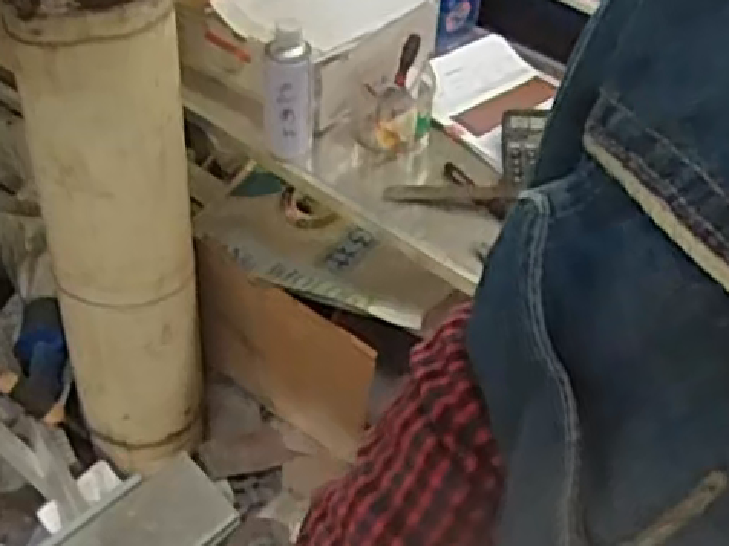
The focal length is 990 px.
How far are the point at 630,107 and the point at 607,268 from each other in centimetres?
3.8

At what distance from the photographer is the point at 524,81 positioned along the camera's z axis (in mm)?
1493

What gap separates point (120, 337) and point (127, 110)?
0.367 metres

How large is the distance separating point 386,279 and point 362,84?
1.103 feet

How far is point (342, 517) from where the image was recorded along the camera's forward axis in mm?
425

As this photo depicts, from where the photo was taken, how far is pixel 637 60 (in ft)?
0.719

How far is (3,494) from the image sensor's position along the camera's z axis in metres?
1.546

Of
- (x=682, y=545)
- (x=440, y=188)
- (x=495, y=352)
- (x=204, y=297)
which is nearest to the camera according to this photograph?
(x=682, y=545)

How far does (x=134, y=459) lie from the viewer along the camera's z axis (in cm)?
153.8

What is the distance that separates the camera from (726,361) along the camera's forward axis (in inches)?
7.53

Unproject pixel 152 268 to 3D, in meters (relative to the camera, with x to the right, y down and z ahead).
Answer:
(-0.281, -0.006, 1.300)

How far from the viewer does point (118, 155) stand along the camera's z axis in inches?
46.28

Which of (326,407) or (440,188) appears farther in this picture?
(326,407)

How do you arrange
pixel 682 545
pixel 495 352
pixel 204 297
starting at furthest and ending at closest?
pixel 204 297 → pixel 495 352 → pixel 682 545

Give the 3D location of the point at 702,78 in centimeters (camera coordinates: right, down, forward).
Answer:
(7.0, -4.1, 20.8)

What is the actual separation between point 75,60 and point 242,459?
0.765 m

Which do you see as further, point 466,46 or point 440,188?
point 466,46

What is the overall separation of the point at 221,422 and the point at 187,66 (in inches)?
22.38

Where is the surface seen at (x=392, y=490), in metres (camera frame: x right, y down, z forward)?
(0.011, 0.089, 0.410)

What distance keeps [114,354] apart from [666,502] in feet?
4.223

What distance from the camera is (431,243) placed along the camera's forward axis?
1250 millimetres

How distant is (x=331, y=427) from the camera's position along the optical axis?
63.65 inches

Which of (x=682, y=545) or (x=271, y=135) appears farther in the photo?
(x=271, y=135)
